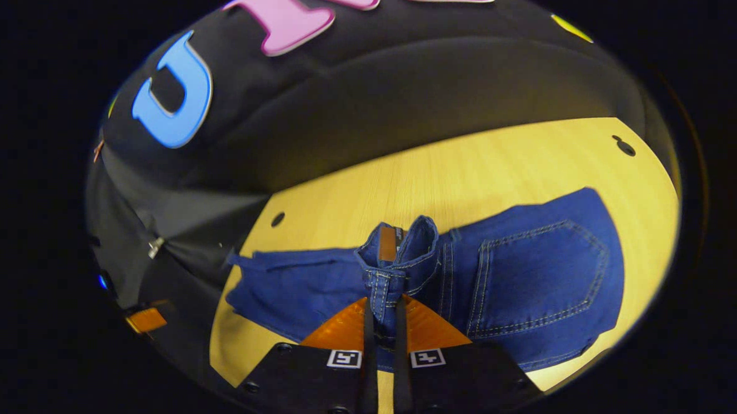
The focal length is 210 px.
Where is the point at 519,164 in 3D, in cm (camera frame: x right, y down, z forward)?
(31.2, -10.2, 32.1)

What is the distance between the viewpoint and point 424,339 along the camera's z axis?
0.076 meters

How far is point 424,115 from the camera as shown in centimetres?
37.5

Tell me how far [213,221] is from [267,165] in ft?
1.528

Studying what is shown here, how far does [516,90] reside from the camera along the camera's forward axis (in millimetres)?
262

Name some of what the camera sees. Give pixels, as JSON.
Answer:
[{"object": "back pocket", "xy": [541, 278]}, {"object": "bunched waistband", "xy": [394, 254]}]

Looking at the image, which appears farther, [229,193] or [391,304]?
[229,193]

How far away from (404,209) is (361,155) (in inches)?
8.47

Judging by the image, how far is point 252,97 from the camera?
0.977 ft

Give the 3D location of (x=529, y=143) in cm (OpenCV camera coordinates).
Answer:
(37.1, -17.0, 33.2)

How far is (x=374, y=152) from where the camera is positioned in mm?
489

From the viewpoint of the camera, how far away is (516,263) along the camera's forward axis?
14.0 centimetres

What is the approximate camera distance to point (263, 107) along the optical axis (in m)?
0.329

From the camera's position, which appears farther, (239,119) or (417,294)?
(239,119)

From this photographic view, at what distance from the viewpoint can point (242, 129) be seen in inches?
14.88

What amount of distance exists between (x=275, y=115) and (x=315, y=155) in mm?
165

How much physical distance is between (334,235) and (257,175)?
36.7cm

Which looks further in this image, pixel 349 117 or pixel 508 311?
pixel 349 117
